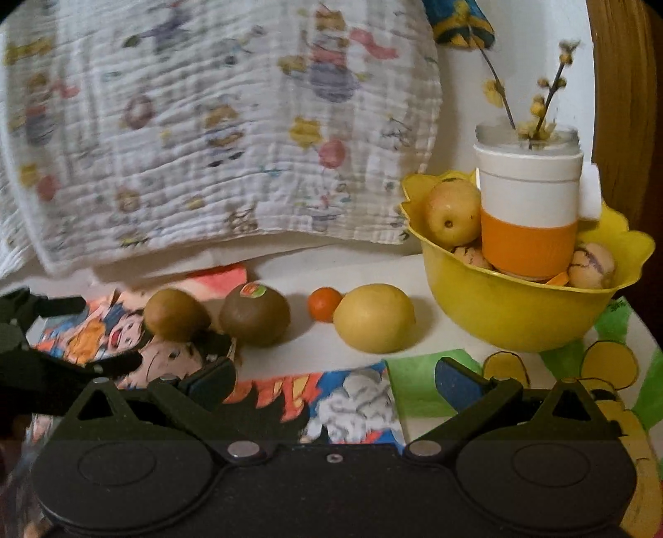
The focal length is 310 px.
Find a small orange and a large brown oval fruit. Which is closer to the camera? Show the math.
Small orange: pixel (323, 301), depth ≈ 27.9 cm
Large brown oval fruit: pixel (254, 314), depth ≈ 25.3 cm
Comparison: 25.3 < 27.9
Closer to the camera: large brown oval fruit
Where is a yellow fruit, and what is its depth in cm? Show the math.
Pixel: (373, 318)
Endpoints: (333, 318), (414, 318)
Apparent span = 414 - 333 = 81 px
Actual span ≈ 6.4 cm
Distance = focal length * actual span / apparent span = 310 * 6.4 / 81 = 24.5 cm
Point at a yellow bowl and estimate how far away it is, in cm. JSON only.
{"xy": [514, 314], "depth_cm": 17.5}
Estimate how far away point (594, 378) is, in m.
0.176
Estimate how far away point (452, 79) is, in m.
0.235
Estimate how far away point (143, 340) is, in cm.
29.7
